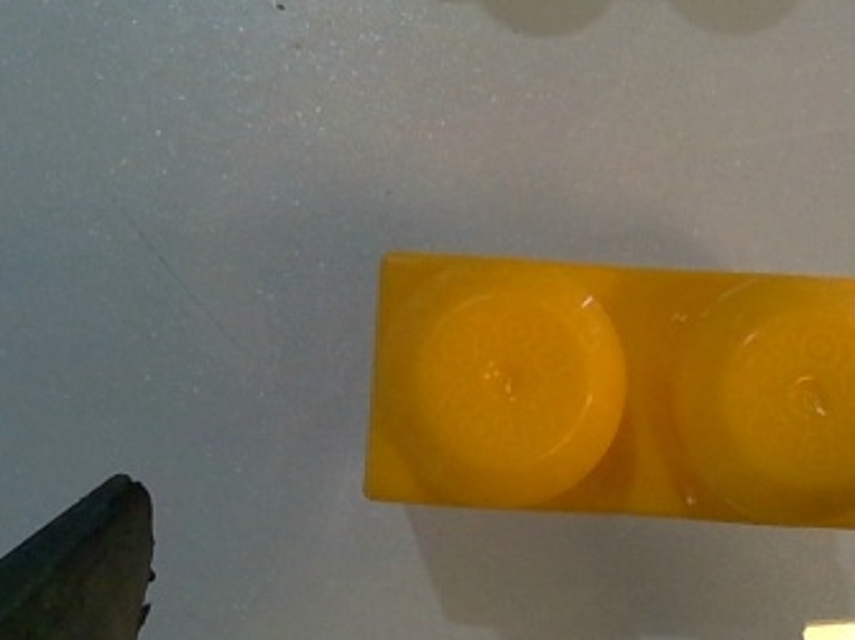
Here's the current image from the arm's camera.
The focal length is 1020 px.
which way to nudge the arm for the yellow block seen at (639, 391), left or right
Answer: Right
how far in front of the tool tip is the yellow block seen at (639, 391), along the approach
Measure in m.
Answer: 0.018 metres
